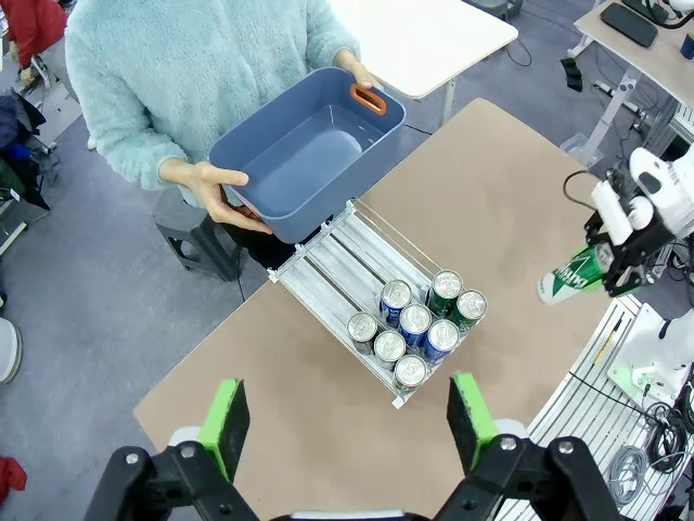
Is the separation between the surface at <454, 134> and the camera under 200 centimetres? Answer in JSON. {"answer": true}
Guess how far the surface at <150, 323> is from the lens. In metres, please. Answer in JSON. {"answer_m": 1.734}
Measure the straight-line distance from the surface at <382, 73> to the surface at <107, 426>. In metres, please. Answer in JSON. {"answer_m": 1.900}
